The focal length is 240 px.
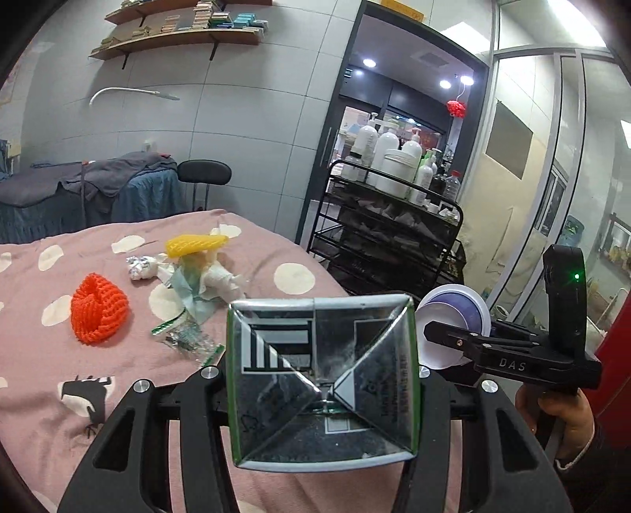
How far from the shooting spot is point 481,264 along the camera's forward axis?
67.78 inches

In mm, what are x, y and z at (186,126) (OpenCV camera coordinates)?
(-751, -797, 1083)

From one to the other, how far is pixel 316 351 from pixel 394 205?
2.451 ft

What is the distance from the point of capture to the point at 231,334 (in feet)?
0.23

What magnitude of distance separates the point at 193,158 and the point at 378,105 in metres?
3.82

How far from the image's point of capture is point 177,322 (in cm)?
26.6

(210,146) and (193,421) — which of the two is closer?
(193,421)

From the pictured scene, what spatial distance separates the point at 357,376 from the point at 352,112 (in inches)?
180.56

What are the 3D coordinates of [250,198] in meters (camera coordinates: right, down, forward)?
(-0.386, -0.389, 1.347)

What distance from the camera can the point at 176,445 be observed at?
5.05 inches

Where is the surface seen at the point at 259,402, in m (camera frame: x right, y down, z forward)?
(-0.017, 0.041, 0.062)

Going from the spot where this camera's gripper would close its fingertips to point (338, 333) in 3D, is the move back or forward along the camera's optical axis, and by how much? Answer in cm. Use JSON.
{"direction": "back", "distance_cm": 5.7}

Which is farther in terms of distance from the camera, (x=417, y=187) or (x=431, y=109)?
(x=431, y=109)

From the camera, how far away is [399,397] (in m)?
0.06

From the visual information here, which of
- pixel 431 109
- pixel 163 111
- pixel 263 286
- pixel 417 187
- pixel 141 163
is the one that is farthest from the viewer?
pixel 431 109

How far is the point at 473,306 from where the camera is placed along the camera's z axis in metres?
0.20

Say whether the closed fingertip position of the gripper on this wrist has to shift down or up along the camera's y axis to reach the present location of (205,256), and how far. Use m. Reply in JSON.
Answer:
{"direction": "up", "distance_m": 0.047}

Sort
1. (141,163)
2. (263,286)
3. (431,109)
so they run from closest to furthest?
1. (263,286)
2. (141,163)
3. (431,109)

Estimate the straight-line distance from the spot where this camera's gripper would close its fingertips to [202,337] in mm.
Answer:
219

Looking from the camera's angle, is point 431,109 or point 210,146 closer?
point 210,146

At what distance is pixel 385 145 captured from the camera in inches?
31.07

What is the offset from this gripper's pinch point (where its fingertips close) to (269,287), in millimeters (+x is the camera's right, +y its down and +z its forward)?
(-70, -2, 228)

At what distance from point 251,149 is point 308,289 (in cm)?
113.8

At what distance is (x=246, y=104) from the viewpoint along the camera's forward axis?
107.5 centimetres

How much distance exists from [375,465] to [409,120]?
5.03 meters

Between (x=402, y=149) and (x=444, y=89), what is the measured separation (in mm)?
3856

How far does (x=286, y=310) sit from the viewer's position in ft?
0.25
